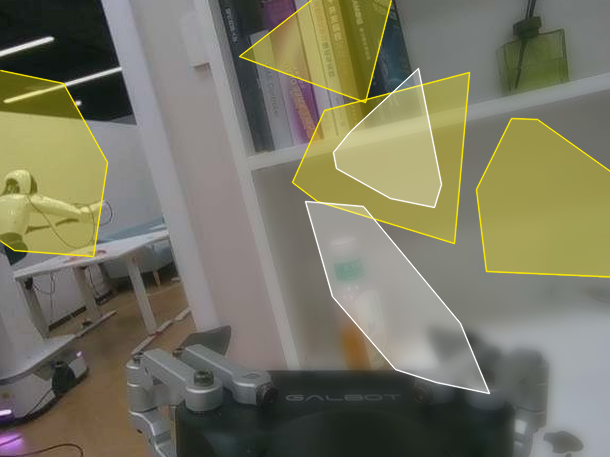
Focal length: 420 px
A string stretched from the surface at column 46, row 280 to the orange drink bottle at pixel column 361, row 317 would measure 426 centimeters.
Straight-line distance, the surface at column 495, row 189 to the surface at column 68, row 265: 309 centimeters.
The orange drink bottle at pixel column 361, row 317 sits 57 centimeters from the camera.
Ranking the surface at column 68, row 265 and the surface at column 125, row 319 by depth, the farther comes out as the surface at column 125, row 319.
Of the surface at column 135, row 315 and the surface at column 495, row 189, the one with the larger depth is the surface at column 135, row 315.
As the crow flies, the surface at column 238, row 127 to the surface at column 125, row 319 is 376 centimeters.
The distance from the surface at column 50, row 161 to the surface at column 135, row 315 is 195 centimeters.
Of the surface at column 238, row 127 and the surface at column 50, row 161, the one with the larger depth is the surface at column 50, row 161.
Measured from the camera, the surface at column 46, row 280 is 397 centimeters away.
